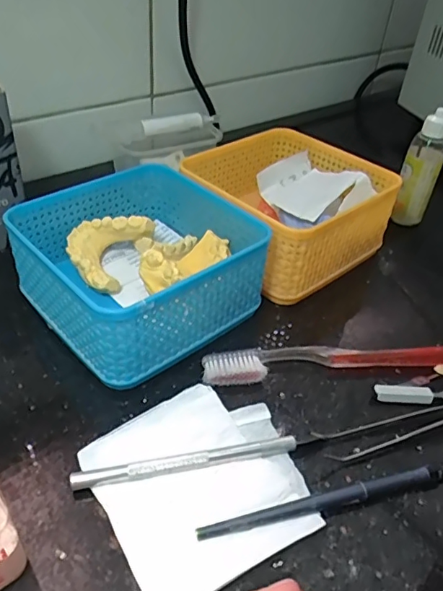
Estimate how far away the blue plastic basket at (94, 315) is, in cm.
33.6
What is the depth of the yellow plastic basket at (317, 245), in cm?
40.5
